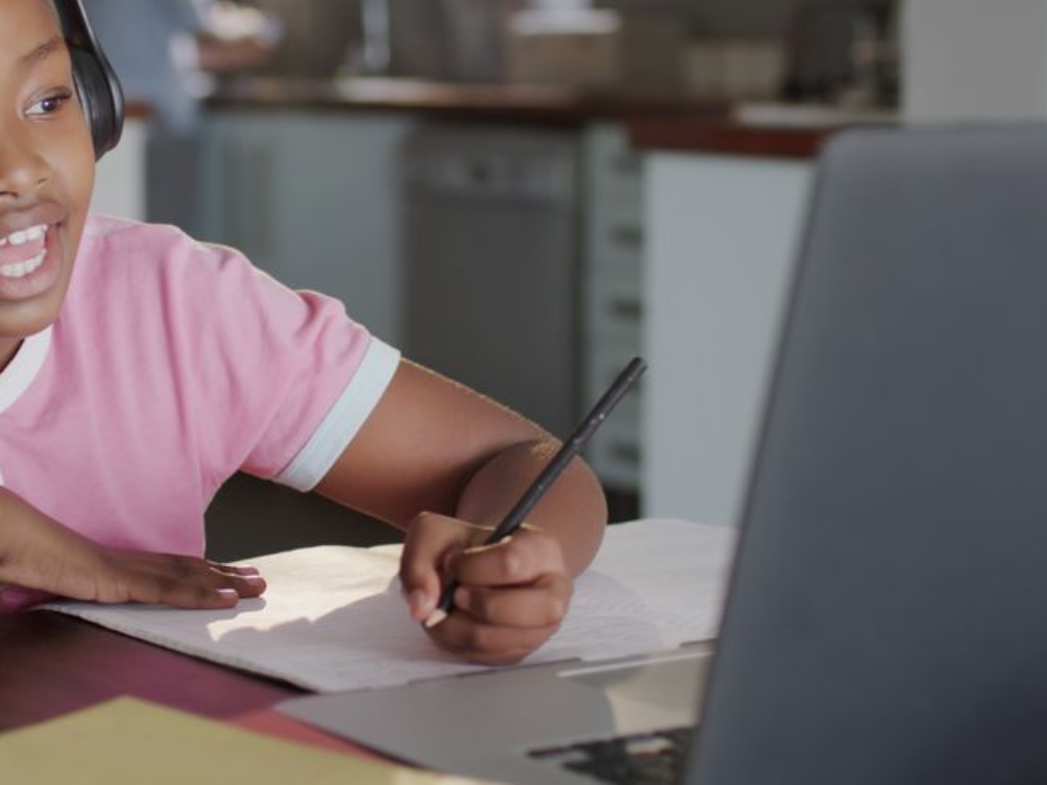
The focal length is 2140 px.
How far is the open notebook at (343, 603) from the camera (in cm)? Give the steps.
Endpoints: (42, 607), (731, 551)
True size ~ 32.9 cm
Size in pixels = sqrt((731 - 42)**2 + (607 - 551)**2) = 691 px
Depth = focal length * true size / size in pixels = 2140 * 32.9 / 691 = 101.9 cm
